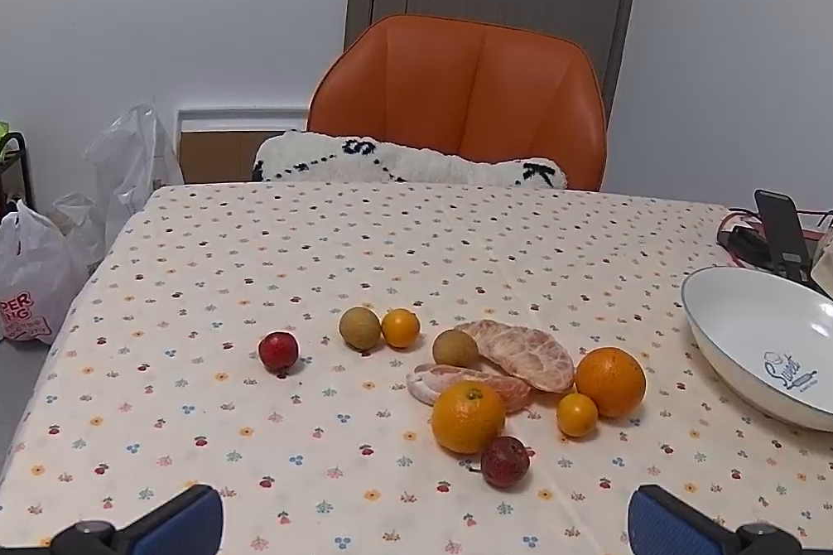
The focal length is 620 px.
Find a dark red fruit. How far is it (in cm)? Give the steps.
Location: (506, 461)
Endpoints: (487, 482), (521, 442)
Apparent span = √((521 - 487)² + (482 - 442)²) = 52 px
True span ≈ 2.7 cm
Distance = focal length · true span / apparent span = 620 · 2.7 / 52 = 32.2 cm
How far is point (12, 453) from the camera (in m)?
0.276
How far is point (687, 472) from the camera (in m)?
0.330
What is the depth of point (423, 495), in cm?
29.9
